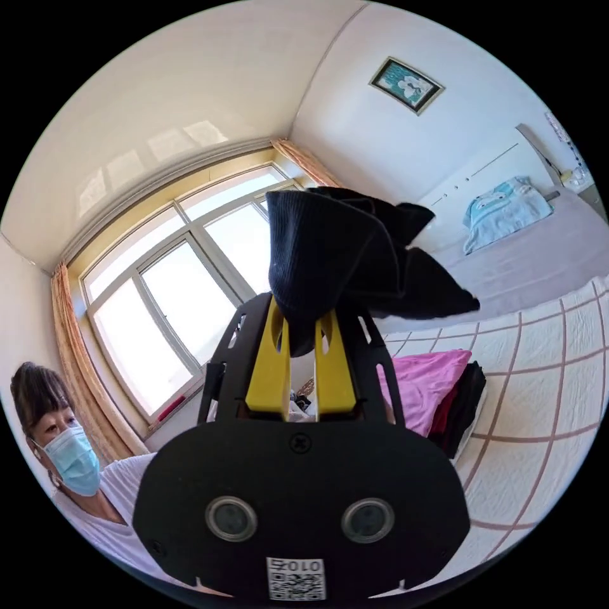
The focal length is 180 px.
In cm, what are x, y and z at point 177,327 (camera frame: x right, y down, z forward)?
(-117.0, 15.4, 139.0)

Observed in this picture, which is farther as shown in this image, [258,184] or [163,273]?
[258,184]

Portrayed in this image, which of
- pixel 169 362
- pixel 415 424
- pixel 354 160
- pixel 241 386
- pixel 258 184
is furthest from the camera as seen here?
pixel 258 184

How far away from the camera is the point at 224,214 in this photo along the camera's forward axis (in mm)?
1704

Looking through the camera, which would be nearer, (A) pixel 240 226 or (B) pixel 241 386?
(B) pixel 241 386

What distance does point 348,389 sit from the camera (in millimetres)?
65

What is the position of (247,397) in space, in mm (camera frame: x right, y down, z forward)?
(-22, 33, 62)

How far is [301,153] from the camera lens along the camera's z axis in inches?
69.30

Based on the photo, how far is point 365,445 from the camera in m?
0.04

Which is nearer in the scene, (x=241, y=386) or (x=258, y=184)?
(x=241, y=386)

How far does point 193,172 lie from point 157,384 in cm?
227.2

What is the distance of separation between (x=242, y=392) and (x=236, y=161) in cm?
266.5

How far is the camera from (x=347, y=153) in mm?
1603

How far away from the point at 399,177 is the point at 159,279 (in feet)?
8.93

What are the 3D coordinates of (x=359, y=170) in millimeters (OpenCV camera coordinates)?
(658, -1690, 1684)

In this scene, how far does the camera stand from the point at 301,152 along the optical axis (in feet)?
5.79

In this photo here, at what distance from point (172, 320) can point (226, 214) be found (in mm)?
1272

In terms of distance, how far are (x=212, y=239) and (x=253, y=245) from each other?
43.6cm

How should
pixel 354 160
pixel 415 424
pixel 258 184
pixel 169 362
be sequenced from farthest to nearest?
1. pixel 258 184
2. pixel 354 160
3. pixel 169 362
4. pixel 415 424

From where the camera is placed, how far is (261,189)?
1.92 metres

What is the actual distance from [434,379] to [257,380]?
45.7cm

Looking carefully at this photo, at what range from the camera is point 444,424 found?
24.8 cm

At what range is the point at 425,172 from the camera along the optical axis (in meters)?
1.20
